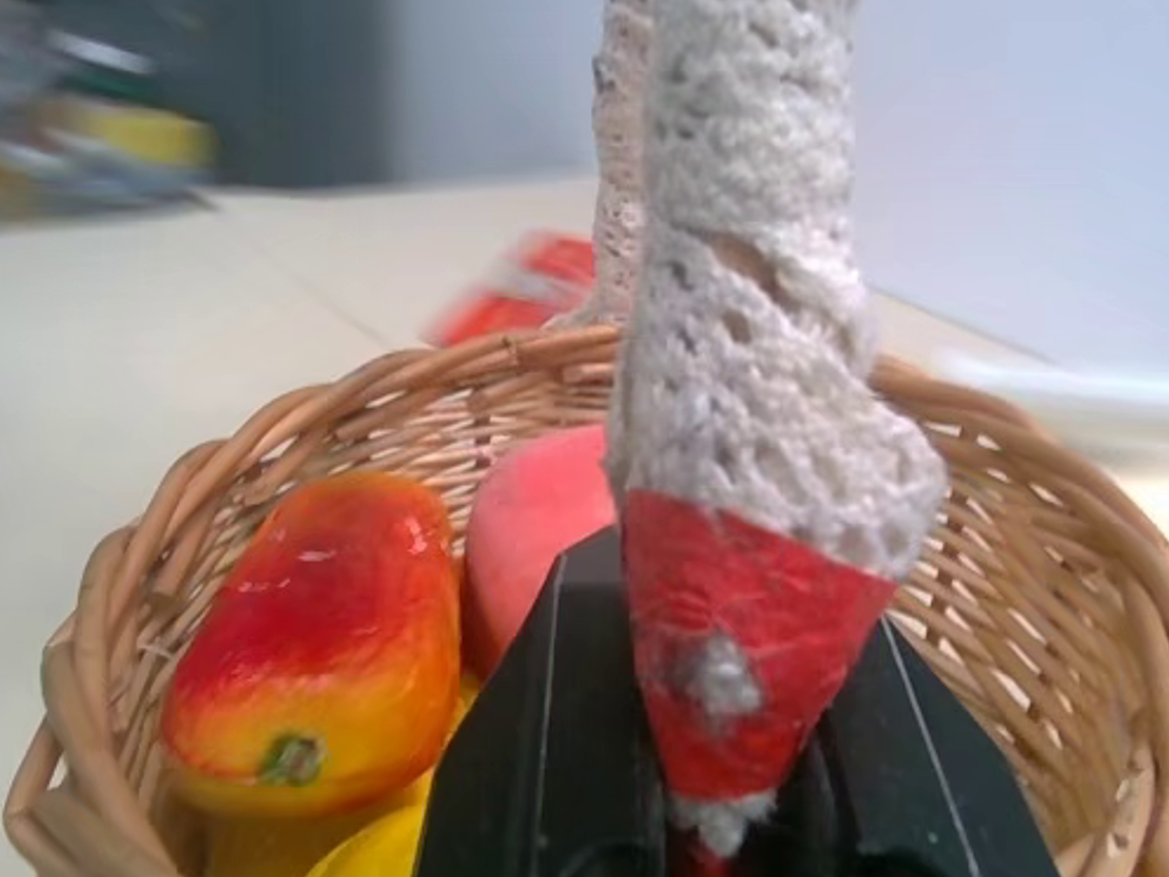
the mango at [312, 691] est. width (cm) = 4.6
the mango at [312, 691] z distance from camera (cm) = 15.1
